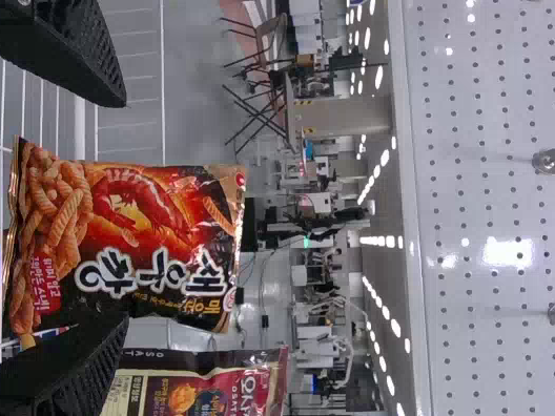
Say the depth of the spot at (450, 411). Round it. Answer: roughly 15 inches
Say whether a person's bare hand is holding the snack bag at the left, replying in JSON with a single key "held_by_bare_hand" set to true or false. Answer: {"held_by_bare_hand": false}
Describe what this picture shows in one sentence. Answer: A sideways view of a large indoor workspace shows a black and orange snack bag with Korean writing between dark gripper fingers, with another snack package below it, a white perforated panel on the right, and chairs, equipment and rows of ceiling lights in the background.
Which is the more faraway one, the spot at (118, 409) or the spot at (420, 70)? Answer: the spot at (420, 70)
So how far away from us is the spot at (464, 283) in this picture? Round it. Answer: roughly 15 inches
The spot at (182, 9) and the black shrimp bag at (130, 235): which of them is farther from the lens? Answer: the spot at (182, 9)
